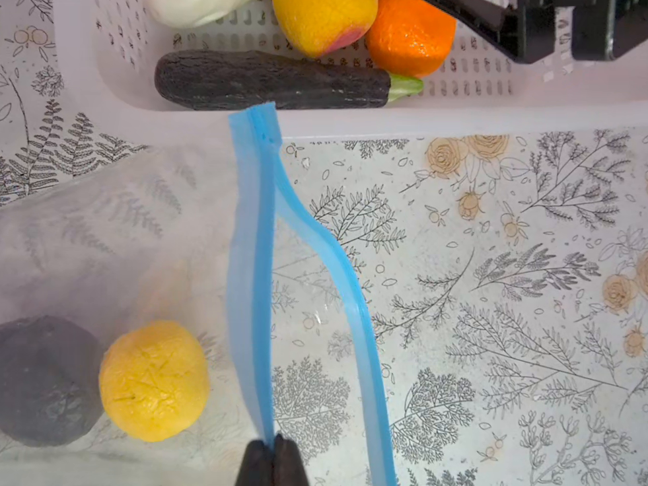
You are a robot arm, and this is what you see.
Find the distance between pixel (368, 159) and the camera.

around 322 mm

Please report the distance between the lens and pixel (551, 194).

around 370 mm

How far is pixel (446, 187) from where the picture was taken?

around 341 mm

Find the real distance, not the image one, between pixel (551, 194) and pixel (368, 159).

around 154 mm

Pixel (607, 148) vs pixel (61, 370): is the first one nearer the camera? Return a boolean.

false

